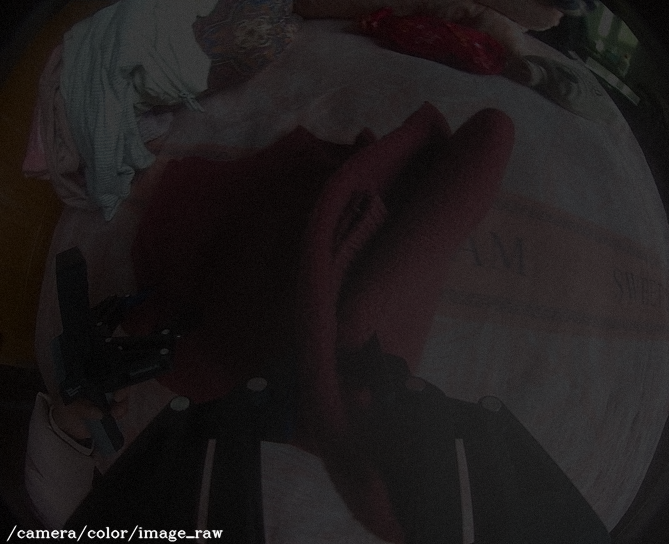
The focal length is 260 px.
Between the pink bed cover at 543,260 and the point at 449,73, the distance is 34 cm.
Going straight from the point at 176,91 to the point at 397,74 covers 35 cm.
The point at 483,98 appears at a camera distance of 28 cm.
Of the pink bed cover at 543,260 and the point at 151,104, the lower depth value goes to the pink bed cover at 543,260.
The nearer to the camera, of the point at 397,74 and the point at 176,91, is the point at 176,91.
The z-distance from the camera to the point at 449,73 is 30 cm.
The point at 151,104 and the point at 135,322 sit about 36 cm from each other.
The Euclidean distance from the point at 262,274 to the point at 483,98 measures 40 cm.
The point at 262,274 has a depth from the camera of 23 cm.
